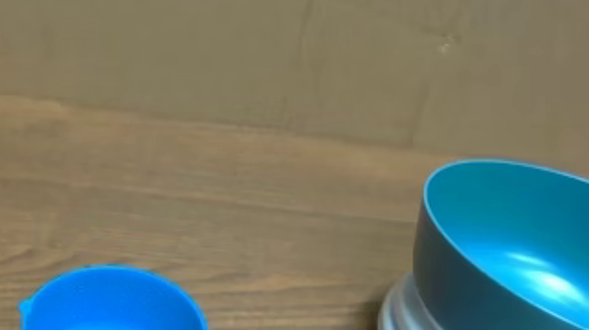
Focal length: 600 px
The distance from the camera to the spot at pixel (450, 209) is 38.7 centimetres.
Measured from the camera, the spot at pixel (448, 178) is 37.4 centimetres away.
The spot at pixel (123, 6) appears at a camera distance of 55.9 centimetres.
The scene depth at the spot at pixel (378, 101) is 66.0 centimetres.
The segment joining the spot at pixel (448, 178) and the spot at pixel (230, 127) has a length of 29.6 centimetres.
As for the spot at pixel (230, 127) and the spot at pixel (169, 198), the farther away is the spot at pixel (230, 127).
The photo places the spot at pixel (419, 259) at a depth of 33.3 centimetres.
